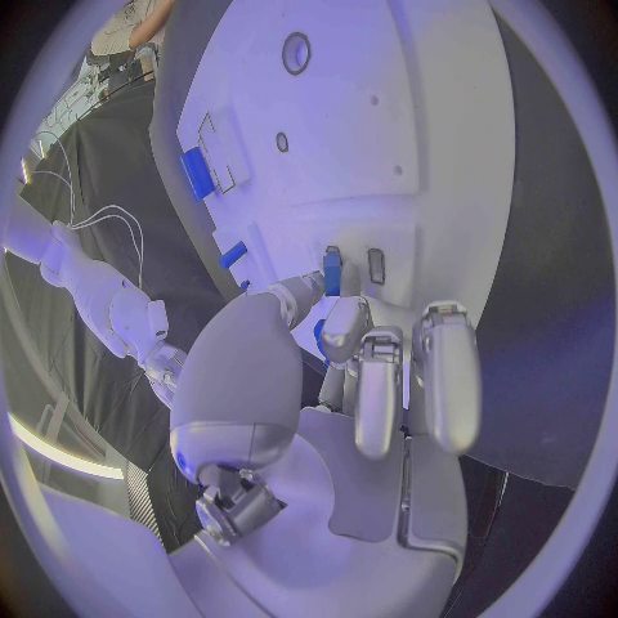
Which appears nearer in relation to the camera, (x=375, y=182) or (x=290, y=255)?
(x=375, y=182)

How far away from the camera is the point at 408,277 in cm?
10.3

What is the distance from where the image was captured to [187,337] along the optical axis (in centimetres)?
96.0

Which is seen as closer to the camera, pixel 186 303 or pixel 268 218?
pixel 268 218

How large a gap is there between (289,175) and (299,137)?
2.8cm

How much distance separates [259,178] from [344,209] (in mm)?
92

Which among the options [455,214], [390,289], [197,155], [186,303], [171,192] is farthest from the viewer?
[186,303]

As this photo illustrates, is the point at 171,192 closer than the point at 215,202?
No

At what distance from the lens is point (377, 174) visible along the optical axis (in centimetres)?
8.0

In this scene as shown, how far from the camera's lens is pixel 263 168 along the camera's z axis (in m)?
0.13

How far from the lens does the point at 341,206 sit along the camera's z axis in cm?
11.4

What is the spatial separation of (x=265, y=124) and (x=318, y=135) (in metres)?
0.05

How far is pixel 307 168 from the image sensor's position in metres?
0.10

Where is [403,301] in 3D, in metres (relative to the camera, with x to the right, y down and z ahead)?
(0.067, -0.005, 0.117)

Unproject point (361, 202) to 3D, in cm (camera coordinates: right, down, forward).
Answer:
(3.2, -5.7, 10.3)

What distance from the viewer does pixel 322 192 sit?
0.358 feet

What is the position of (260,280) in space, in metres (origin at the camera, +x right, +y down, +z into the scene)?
(-0.077, -0.037, 0.253)

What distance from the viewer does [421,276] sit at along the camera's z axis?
103mm

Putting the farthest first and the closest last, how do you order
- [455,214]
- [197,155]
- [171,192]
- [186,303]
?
[186,303]
[171,192]
[197,155]
[455,214]

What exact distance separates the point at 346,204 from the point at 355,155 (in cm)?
3.2

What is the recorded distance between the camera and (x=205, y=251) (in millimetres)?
469

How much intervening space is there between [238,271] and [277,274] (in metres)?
0.10

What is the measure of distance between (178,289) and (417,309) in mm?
1160
